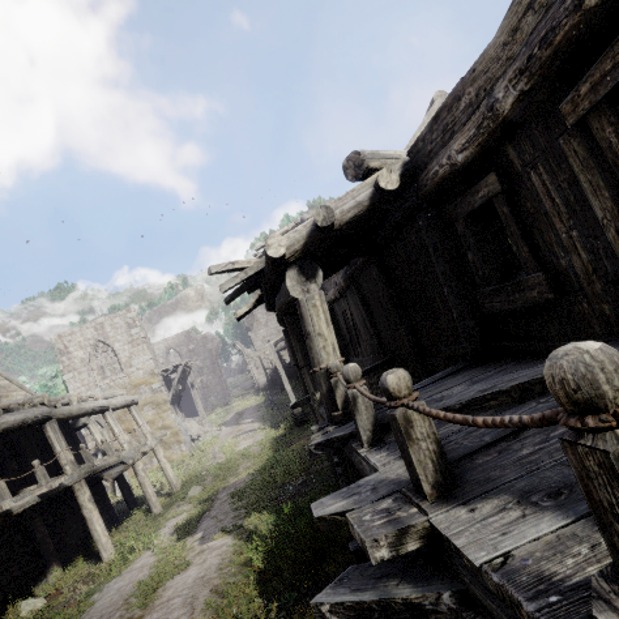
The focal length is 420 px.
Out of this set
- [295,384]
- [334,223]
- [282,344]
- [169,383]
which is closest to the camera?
[334,223]

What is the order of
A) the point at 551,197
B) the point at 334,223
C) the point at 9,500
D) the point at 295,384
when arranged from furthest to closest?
the point at 295,384 > the point at 9,500 > the point at 334,223 > the point at 551,197

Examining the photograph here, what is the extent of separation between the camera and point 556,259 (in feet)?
13.9

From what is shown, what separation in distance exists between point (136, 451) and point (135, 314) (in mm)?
14846

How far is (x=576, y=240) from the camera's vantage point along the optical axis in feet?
12.9

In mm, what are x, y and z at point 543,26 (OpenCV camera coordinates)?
(1716, -2100, 3394)

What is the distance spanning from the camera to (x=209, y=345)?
175 ft

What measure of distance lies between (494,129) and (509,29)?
80 cm

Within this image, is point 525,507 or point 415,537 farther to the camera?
point 415,537

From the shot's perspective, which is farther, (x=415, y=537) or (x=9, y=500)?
(x=9, y=500)

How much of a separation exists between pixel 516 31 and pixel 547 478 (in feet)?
11.6

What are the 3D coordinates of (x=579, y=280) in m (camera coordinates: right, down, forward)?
(2.38, -0.25, 4.04)

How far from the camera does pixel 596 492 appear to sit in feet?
3.99

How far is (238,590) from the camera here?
630 centimetres

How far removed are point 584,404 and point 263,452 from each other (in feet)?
62.3

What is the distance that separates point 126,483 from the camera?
61.5ft

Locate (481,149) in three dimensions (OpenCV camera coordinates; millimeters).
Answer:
(1738, -1644, 4596)

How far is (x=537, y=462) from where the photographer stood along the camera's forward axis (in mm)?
2425

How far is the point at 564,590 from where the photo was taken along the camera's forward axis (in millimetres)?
1475

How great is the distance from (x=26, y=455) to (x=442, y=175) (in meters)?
15.9

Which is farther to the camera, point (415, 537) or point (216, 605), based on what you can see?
point (216, 605)

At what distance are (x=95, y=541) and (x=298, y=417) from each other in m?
12.7

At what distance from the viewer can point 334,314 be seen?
614 inches
